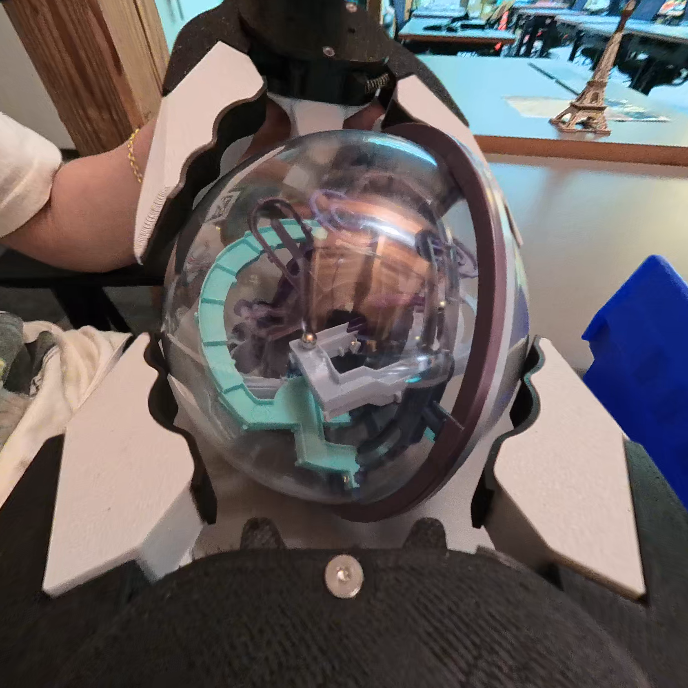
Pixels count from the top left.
* **range offset the spot at (316, 519) behind the spot at (109, 461):** 10.3 cm
* **3D distance between the spot at (121, 488) and the spot at (316, 519):** 13.0 cm
* **the spot at (138, 52)–the spot at (378, 76) distance:** 70.0 cm
